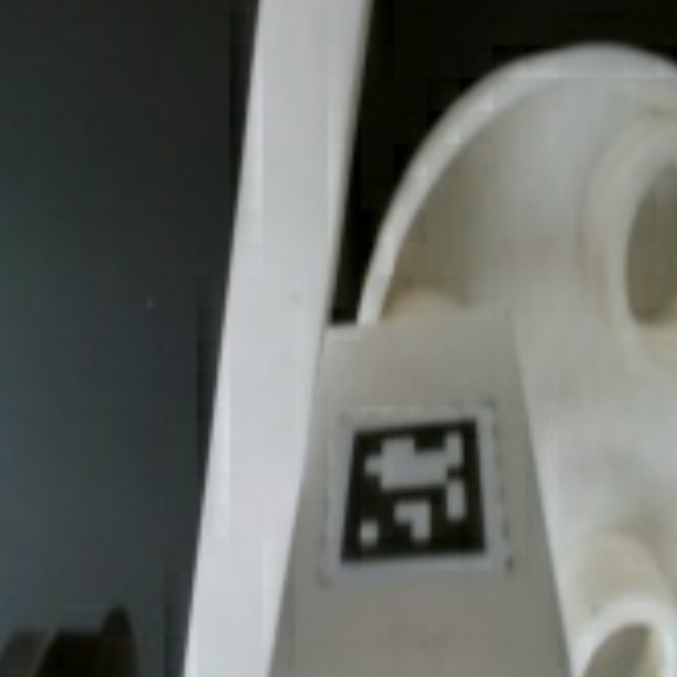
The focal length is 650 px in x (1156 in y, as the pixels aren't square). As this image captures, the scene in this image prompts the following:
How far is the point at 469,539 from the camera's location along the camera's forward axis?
0.286 feet

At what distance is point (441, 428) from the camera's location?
0.338ft

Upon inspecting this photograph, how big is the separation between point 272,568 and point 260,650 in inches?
0.44

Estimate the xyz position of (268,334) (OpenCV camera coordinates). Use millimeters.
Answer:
(-15, 0, 137)

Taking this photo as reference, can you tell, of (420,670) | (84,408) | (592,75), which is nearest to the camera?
(420,670)

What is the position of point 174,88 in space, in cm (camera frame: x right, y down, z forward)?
(-4.1, -3.5, 16.3)

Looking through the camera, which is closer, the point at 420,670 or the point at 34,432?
the point at 420,670

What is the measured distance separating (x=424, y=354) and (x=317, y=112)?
37mm

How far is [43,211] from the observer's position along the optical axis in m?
0.169

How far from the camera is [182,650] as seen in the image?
179 millimetres

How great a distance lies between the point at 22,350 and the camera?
0.174 m

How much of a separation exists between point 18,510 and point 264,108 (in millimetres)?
100

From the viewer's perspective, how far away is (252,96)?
13.2 centimetres

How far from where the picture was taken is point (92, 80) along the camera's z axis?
0.165 m

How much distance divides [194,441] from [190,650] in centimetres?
3.5

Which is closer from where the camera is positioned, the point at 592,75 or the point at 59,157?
the point at 592,75

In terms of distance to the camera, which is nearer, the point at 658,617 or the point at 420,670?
the point at 420,670

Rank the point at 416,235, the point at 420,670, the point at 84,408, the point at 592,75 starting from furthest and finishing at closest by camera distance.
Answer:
the point at 84,408 > the point at 416,235 > the point at 592,75 > the point at 420,670

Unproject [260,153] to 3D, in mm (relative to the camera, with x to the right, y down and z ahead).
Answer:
(-16, -21, 133)

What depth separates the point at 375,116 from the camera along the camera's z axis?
0.159 metres

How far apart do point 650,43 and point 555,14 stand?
0.023 metres

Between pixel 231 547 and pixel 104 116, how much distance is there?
7.1cm

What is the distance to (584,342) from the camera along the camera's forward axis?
0.152m
